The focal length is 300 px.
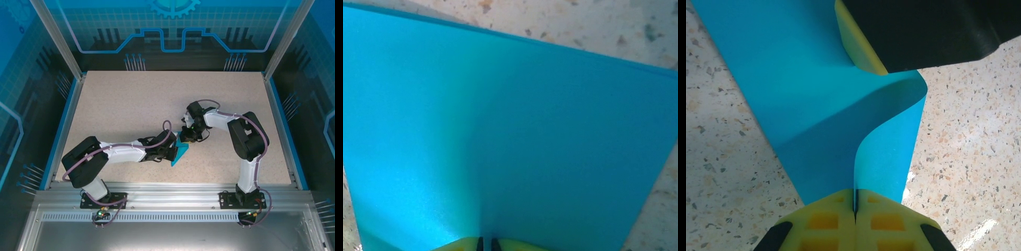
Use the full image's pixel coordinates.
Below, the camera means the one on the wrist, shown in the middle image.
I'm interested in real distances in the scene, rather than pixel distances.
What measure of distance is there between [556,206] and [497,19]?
46 mm

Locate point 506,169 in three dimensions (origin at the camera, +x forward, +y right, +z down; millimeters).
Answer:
(75, -1, 11)

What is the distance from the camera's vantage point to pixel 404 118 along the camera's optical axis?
8.4 centimetres

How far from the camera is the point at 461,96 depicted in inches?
2.83

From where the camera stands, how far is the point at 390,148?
0.302 feet

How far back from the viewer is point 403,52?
0.075 metres

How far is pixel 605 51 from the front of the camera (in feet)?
0.189

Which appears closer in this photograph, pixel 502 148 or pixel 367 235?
pixel 502 148

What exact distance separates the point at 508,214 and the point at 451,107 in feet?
0.108

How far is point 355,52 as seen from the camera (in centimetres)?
8.2

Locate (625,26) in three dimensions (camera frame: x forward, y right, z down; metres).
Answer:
(0.055, 0.020, -0.018)

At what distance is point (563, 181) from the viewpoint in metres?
0.069

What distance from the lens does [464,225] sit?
0.091 metres

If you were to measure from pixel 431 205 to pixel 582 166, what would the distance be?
0.174 ft

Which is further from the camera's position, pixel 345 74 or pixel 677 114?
pixel 345 74

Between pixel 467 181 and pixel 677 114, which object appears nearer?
pixel 677 114

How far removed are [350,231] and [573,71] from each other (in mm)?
133
